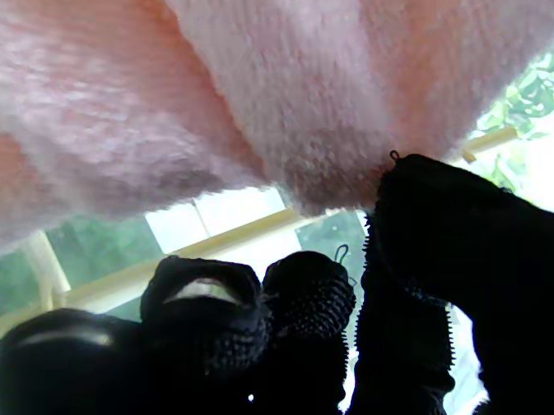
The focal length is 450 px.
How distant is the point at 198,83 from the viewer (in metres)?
0.093

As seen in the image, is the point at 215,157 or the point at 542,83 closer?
the point at 215,157

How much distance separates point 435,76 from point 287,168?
0.038 metres

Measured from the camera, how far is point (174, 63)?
0.297 ft

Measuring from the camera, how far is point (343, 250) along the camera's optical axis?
49.9 cm

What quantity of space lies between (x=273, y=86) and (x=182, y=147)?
0.023m

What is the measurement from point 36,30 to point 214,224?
0.362 m

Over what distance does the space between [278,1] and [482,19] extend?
0.043 metres

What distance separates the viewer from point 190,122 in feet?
0.313

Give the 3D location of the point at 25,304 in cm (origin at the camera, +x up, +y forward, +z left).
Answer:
(-8.8, 40.4, 22.5)

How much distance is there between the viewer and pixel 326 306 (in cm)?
10.1

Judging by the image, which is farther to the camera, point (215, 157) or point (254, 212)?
point (254, 212)

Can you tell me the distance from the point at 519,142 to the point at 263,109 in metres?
0.626

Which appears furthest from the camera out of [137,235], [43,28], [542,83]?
[542,83]

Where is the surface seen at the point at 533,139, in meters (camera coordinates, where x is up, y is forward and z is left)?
(0.095, 0.625, -0.360)

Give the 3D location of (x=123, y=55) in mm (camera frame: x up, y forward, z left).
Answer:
(28, 88, 29)

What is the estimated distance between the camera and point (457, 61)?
9.7cm

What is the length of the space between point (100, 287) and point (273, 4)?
25.9 centimetres

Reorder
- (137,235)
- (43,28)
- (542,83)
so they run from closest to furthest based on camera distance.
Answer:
(43,28), (137,235), (542,83)

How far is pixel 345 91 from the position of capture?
0.095 metres

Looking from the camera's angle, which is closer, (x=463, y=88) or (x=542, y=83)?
(x=463, y=88)

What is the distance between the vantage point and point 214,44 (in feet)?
0.293

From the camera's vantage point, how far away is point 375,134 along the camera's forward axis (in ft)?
0.328
